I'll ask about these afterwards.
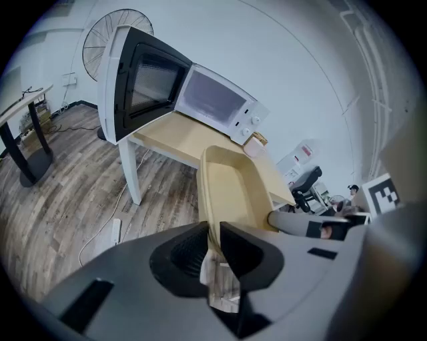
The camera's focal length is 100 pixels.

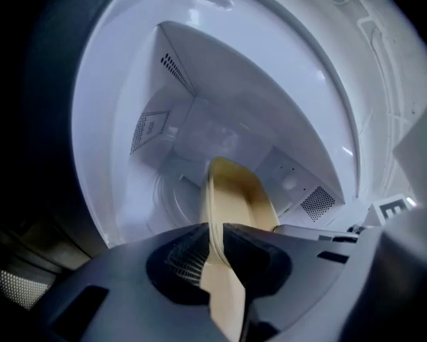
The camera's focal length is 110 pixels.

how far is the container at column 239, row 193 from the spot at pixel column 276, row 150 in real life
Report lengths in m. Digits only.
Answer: 0.204
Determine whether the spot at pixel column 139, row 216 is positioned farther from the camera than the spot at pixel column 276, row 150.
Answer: no
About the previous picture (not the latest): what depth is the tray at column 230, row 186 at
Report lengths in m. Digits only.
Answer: 0.176
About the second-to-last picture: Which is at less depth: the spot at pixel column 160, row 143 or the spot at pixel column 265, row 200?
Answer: spot at pixel column 265, row 200
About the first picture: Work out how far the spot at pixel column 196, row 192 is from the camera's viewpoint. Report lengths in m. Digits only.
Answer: 1.102
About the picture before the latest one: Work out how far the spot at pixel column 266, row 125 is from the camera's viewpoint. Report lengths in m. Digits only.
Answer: 1.148
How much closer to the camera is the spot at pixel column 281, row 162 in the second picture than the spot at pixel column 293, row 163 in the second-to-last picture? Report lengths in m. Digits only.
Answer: 1.038
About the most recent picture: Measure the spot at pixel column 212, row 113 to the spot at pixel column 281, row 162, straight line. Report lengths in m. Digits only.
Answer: 0.226
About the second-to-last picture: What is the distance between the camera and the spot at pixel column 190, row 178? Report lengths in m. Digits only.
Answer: 1.167
